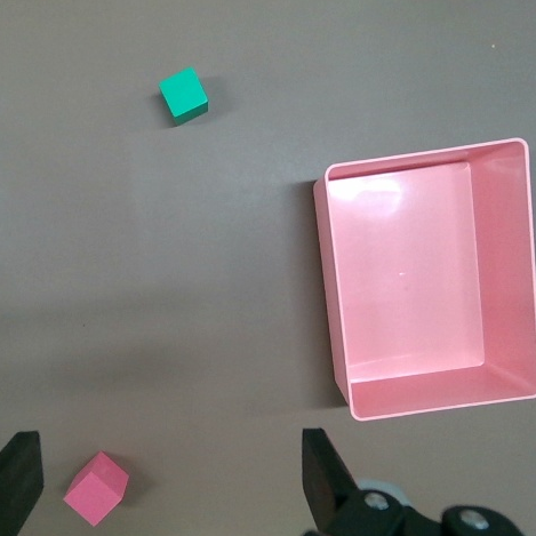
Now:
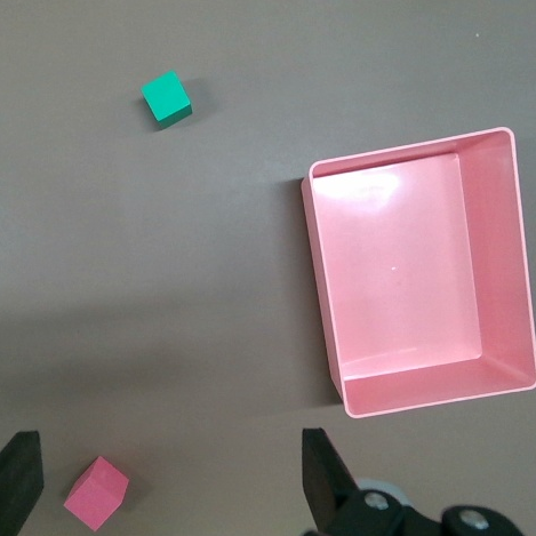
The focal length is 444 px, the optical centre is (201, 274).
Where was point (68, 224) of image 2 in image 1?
[78, 217]
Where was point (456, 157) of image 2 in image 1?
[467, 166]
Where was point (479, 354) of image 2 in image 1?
[482, 362]
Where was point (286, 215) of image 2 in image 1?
[297, 216]
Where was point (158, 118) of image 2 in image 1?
[174, 114]
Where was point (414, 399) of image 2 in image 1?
[419, 404]
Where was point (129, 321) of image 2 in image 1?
[136, 317]
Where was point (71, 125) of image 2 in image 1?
[85, 117]
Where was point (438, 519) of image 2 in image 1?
on the gripper
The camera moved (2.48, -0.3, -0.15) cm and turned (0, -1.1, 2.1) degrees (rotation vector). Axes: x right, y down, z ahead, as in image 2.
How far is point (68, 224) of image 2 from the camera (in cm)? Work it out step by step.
Same point in image 1: (78, 217)
Lens distortion: small
Without the rotation = (78, 217) rotated by (0, 1.1, -2.1) degrees = (85, 222)
Disparity in x = 85 - 68 = 17 px
Pixels from centre = 85 - 201 = -116 px
Depth = (focal length * move right - pixels from centre * move ahead) / disparity = (444 * 2.48 - (-116) * (-0.15)) / 17 = (1101.12 - 17.4) / 17 = 1083.72 / 17 = 63.7 cm
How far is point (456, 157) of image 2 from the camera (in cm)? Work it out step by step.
Same point in image 1: (467, 166)
Lens distortion: small
Without the rotation = (467, 166) rotated by (0, 1.1, -2.1) degrees = (475, 155)
Disparity in x = 475 - 456 = 19 px
Pixels from centre = 475 - 201 = 274 px
Depth = (focal length * move right - pixels from centre * move ahead) / disparity = (444 * 2.48 - 274 * (-0.15)) / 19 = (1101.12 - (-41.1)) / 19 = 1142.22 / 19 = 60.1 cm
